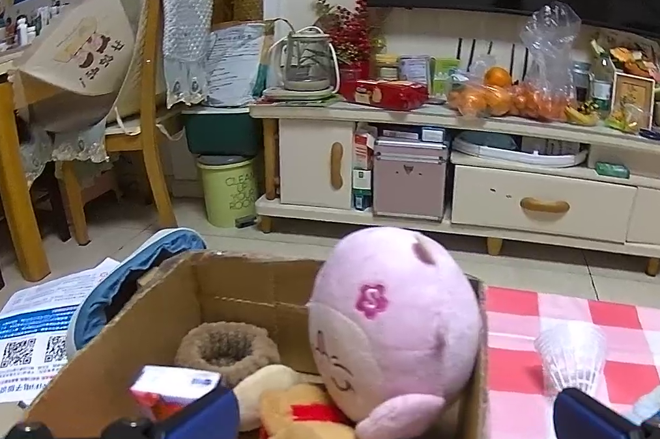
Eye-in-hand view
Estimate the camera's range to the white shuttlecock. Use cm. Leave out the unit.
32.6

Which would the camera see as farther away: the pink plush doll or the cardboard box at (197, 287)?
cardboard box

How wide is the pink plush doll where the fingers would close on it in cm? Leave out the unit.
8.5

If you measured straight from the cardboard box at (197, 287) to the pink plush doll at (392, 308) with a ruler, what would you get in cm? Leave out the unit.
17.7

